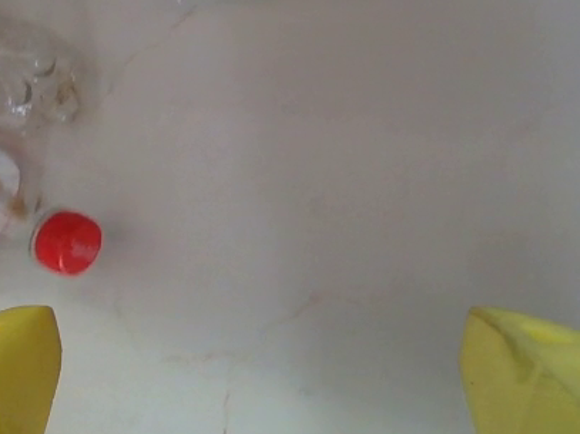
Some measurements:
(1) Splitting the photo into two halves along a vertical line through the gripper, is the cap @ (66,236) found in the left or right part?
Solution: left
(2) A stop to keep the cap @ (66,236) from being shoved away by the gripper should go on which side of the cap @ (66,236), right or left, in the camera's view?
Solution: left
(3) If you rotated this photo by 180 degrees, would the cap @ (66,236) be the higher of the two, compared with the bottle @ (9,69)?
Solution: yes
